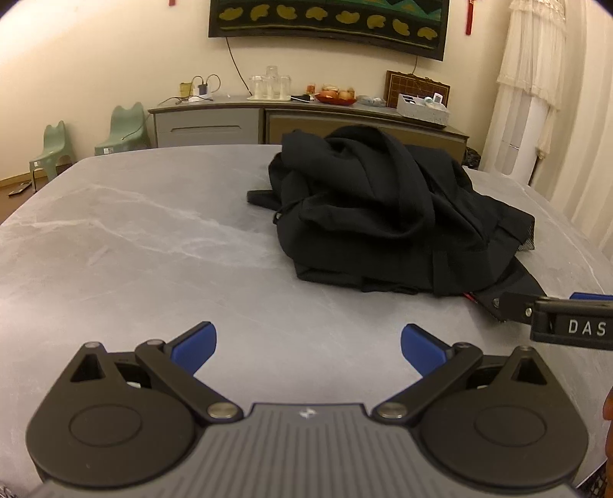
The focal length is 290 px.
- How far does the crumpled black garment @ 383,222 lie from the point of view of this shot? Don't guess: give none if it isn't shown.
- Approximately 0.25m.
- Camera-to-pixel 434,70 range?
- Approximately 1.44m.
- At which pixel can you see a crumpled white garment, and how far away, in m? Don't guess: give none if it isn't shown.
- none
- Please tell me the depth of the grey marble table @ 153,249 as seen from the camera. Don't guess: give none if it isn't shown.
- Approximately 0.30m.
